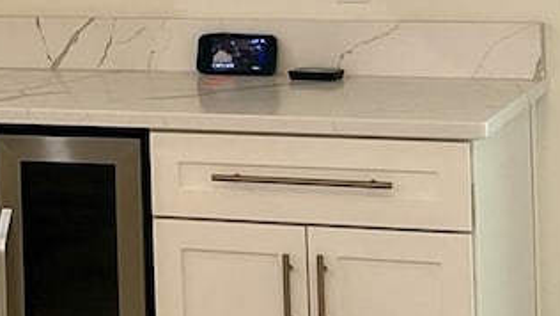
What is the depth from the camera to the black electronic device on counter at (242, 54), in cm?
398.0
